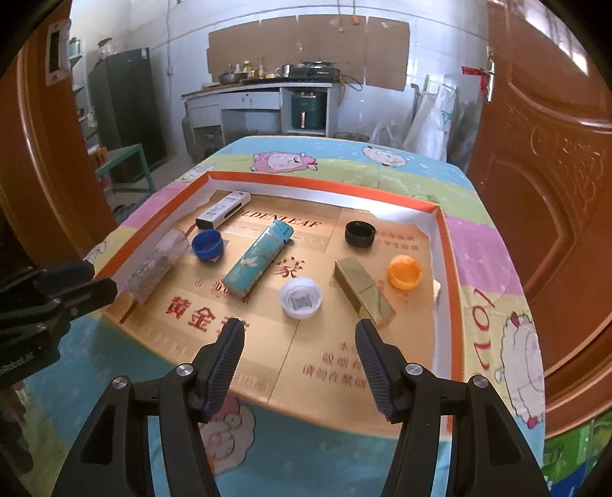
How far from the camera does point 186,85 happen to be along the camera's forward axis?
176.3 cm

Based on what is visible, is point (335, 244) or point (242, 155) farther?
point (242, 155)

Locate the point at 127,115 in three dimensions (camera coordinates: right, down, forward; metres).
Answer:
(-1.752, -1.472, 1.529)

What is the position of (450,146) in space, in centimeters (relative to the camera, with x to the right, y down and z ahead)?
(95.6, -73.7, 115.8)

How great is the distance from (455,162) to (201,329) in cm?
160.4

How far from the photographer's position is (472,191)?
34.4 cm

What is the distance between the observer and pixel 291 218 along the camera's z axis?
0.257m

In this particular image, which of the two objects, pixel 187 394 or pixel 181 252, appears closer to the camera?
pixel 187 394

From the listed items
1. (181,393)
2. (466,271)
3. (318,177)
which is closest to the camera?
(181,393)

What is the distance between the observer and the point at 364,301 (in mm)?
159

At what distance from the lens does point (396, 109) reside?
1.503m

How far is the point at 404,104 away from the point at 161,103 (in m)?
2.527

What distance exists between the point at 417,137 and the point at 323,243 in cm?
129.0

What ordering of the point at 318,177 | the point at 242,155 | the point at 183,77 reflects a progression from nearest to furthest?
the point at 318,177, the point at 242,155, the point at 183,77

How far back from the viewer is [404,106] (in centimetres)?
147.0

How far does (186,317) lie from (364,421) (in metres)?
0.152

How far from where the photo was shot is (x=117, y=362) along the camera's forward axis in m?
0.137

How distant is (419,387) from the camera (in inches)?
2.52

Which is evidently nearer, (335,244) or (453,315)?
(453,315)

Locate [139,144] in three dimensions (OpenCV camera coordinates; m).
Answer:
(-1.042, -0.754, 1.117)

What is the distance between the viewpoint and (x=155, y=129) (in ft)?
6.525

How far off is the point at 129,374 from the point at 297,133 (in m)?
1.736

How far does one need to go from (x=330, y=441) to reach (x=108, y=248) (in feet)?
1.047
